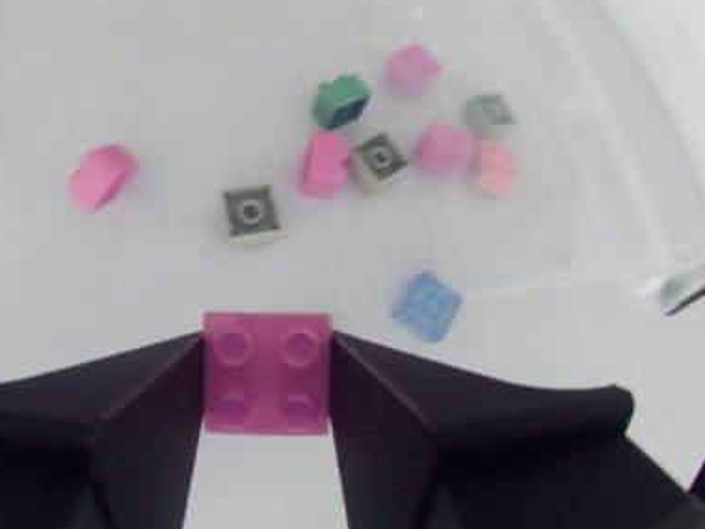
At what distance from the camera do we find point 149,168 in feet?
0.803

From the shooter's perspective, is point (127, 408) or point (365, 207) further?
point (365, 207)

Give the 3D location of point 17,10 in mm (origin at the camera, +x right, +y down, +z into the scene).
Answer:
(-292, -230, 240)

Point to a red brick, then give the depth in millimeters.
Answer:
[266,384], 98 millimeters

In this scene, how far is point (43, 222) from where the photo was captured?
8.50 inches

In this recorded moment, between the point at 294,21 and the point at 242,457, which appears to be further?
the point at 294,21

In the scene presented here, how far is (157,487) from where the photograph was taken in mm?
61

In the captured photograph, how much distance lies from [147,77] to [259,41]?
0.092m

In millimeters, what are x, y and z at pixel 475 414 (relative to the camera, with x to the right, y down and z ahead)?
(16, 19, 51)

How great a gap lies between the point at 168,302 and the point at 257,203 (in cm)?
7.9

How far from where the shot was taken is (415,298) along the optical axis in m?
0.253

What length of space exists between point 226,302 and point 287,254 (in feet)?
0.157

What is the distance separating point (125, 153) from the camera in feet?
0.714

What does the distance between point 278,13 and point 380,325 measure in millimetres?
259

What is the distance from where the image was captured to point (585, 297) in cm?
31.8

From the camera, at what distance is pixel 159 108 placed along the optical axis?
25.6 centimetres

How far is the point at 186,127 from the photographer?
0.847 feet
